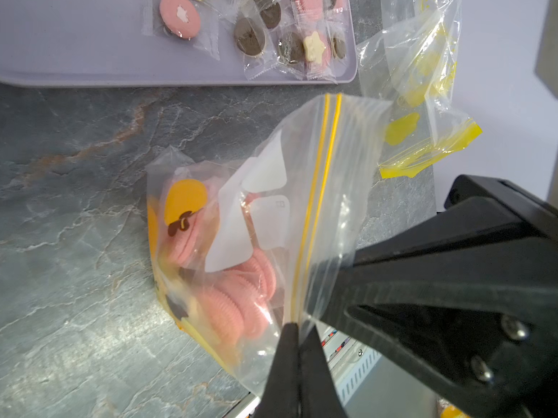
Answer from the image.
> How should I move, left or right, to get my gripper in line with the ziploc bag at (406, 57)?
My answer: right.
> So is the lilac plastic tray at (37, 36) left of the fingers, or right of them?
Left!
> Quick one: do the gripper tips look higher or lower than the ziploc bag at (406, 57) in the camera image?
The gripper tips are lower in the camera image.
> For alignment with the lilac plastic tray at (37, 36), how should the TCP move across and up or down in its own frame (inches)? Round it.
Shift 6 in left and 4 in up.
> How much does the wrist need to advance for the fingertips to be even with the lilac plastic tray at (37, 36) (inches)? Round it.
4 in from the fingertips.
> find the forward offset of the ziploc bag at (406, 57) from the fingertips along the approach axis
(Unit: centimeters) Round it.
Still 32 cm.
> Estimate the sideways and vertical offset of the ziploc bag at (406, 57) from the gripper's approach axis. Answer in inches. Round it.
It's 6 in right and 4 in up in the gripper's frame.
